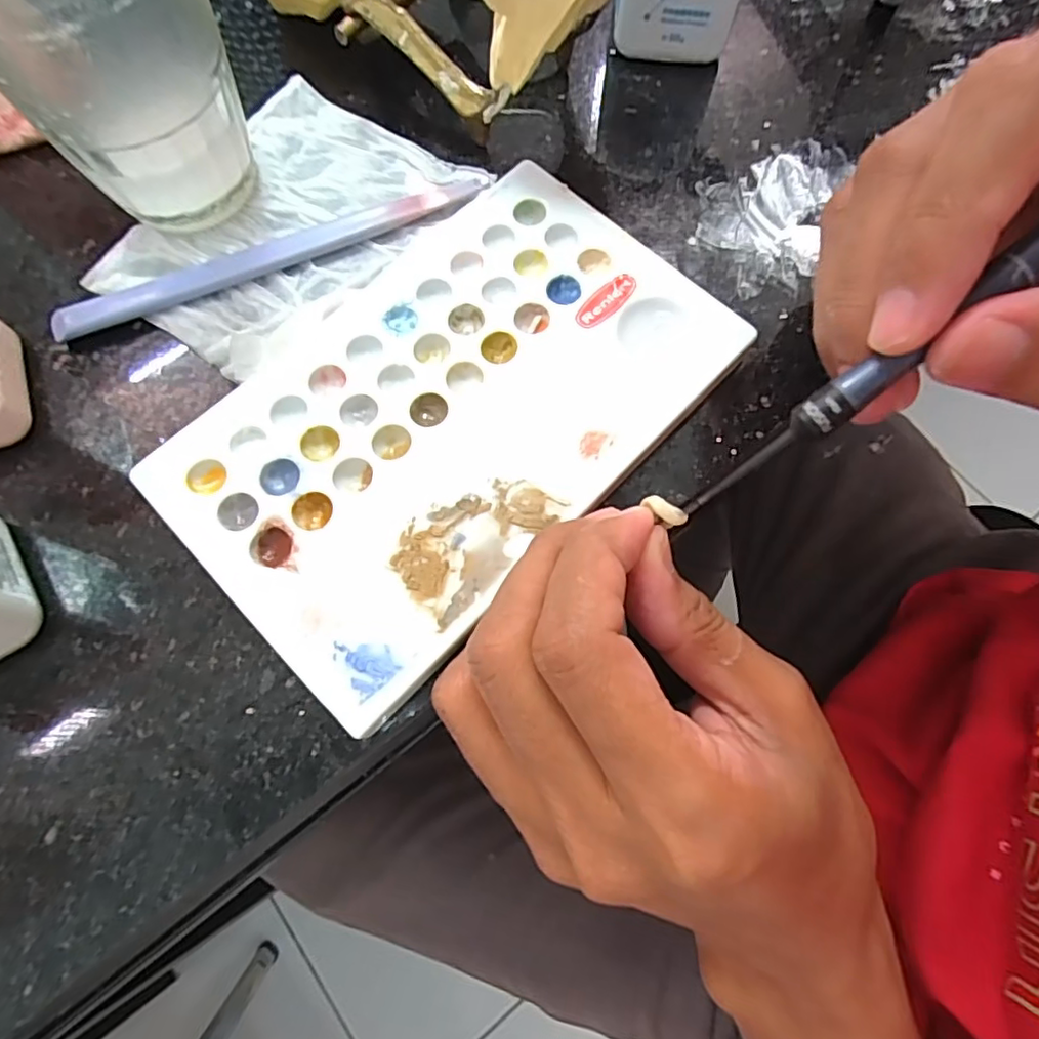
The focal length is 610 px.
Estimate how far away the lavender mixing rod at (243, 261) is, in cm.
19.1
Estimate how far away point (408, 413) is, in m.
0.17
